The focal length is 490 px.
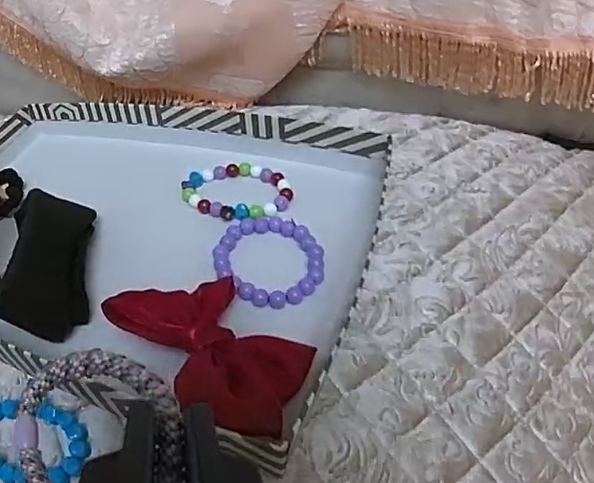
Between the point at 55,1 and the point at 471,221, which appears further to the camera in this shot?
the point at 55,1

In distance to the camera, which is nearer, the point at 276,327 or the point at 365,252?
the point at 276,327

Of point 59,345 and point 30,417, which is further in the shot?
point 59,345

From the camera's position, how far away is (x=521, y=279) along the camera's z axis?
0.912ft

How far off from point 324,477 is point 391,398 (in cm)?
5.0

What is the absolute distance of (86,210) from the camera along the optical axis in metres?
0.29

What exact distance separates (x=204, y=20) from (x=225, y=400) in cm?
30.5

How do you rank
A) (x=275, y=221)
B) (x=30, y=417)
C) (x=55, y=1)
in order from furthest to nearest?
(x=55, y=1) → (x=275, y=221) → (x=30, y=417)

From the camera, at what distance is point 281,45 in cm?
37.6

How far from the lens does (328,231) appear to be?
1.000 ft

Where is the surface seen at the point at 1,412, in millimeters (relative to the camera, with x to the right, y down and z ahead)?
(-149, 88, 205)

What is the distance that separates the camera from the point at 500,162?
0.37 meters

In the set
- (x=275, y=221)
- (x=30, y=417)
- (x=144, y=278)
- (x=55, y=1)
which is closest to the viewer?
(x=30, y=417)

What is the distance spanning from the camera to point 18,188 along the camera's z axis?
0.34 meters

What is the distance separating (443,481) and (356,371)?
7.0cm

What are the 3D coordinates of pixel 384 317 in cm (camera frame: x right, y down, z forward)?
(4.9, 4.0, 26.1)

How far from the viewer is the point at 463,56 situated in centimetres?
36.4

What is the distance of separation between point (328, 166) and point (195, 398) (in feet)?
0.70

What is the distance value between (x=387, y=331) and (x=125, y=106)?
0.27 metres

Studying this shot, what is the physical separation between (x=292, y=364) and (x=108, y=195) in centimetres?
20.1

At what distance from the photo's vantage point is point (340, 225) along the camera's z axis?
308 mm

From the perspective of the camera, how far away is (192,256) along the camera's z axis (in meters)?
0.29

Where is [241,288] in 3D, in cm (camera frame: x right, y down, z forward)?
(-3.0, 2.6, 26.2)
